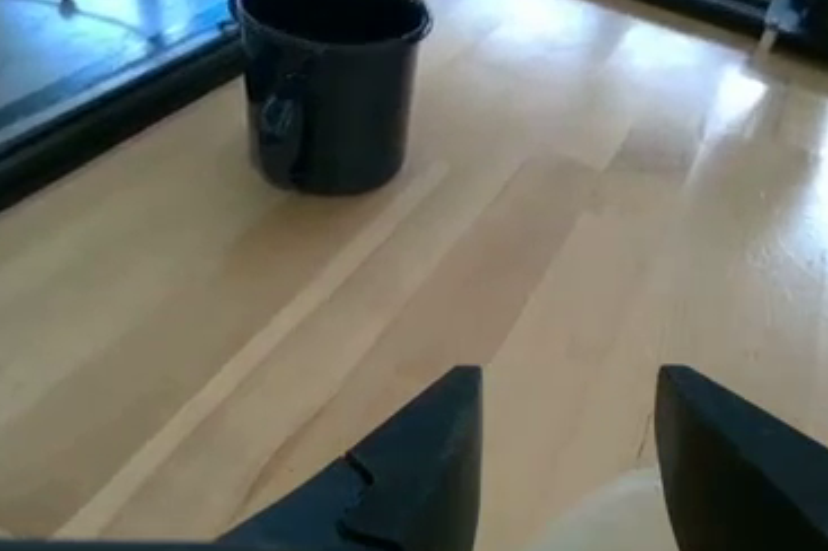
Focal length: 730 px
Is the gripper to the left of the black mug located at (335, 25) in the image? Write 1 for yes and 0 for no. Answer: 0
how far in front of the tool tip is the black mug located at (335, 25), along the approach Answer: 34 cm.
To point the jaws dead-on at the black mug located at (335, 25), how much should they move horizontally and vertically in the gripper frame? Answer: Left: 9 cm, up: 4 cm.
